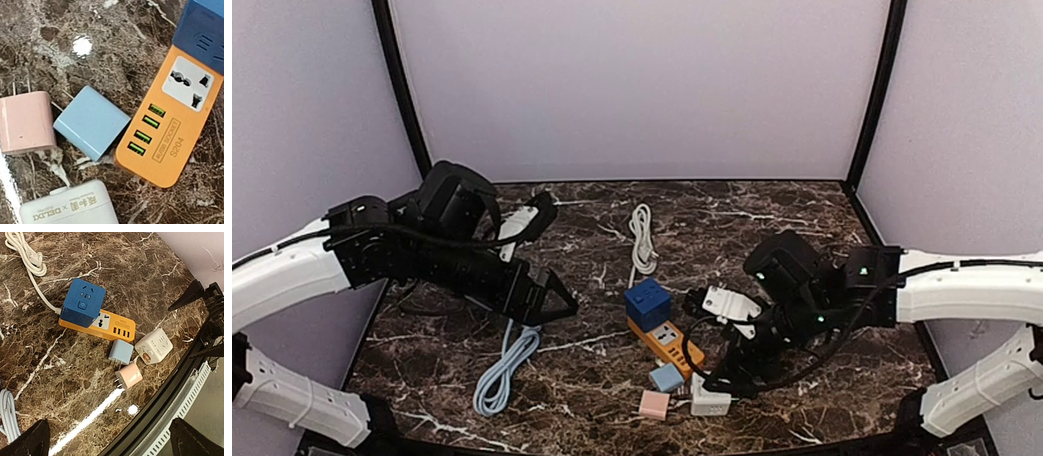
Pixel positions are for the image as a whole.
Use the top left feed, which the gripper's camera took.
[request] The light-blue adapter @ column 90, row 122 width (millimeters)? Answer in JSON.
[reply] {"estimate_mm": 42}
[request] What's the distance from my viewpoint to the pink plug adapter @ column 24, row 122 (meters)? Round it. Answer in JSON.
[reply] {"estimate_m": 0.20}
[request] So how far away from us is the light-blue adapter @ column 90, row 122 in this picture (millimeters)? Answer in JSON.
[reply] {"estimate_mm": 192}
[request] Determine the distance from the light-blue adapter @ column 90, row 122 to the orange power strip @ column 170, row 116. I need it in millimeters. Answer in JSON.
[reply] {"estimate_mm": 58}
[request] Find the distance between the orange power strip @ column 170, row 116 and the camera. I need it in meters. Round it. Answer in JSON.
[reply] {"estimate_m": 0.18}
